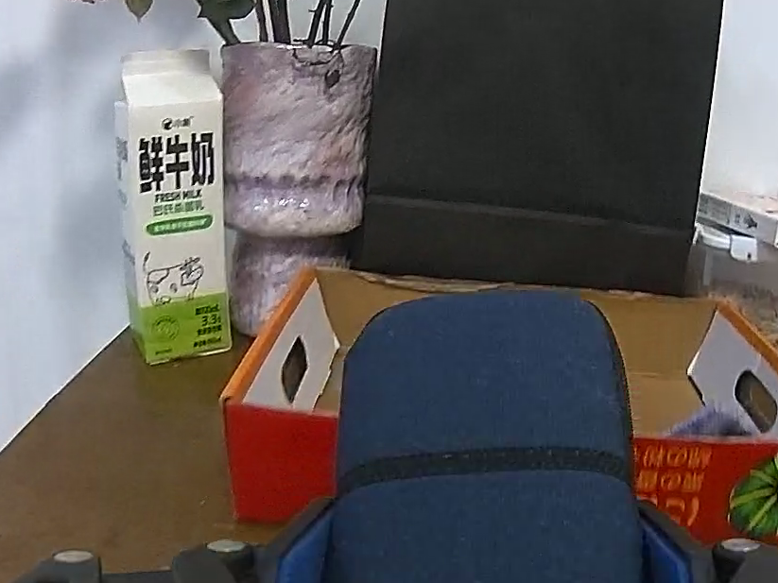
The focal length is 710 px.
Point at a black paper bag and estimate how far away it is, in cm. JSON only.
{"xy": [539, 121], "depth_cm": 50.2}
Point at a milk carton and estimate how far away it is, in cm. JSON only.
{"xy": [171, 100], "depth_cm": 44.1}
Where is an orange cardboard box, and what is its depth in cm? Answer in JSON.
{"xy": [686, 351], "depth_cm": 55.3}
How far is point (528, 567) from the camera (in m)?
0.125
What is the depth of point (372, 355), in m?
0.168
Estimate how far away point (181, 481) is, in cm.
36.8
